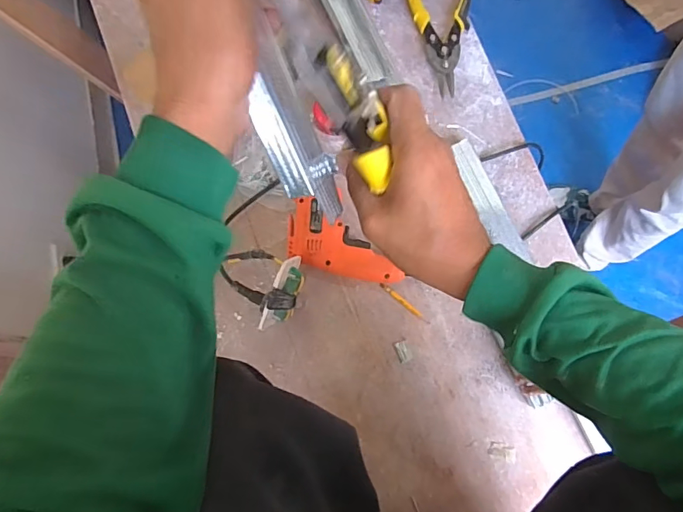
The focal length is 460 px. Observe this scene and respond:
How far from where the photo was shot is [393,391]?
0.683 m

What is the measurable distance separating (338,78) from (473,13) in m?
1.505

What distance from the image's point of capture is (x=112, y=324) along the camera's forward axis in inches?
10.15

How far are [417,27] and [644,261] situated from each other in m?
1.035

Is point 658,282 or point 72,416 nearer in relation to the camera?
point 72,416

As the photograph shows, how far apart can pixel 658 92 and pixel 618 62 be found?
2.050 ft

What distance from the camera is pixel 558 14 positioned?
4.951 feet

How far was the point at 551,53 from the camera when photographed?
4.939 feet

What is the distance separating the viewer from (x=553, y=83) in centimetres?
150.3

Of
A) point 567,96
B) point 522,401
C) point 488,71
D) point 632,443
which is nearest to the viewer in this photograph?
point 632,443

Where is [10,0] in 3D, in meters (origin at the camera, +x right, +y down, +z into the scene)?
(-0.543, -0.421, 0.918)

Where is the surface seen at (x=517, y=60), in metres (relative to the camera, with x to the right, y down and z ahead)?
(0.595, -0.645, 1.539)

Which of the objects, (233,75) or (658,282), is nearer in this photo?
(233,75)

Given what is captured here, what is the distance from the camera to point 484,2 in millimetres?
1551

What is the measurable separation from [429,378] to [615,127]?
1310 mm

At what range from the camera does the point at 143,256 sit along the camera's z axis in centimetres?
27.6

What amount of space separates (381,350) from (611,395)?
45.0 centimetres

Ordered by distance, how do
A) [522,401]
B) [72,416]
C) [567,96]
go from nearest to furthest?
[72,416], [522,401], [567,96]

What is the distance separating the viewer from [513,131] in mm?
753

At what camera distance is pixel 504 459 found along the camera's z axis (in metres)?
0.628

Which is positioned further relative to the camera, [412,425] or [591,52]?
[591,52]

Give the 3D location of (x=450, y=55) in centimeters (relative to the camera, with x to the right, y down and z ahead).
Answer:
(18.7, -32.9, 78.4)

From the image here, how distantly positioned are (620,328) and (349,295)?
48.1 cm
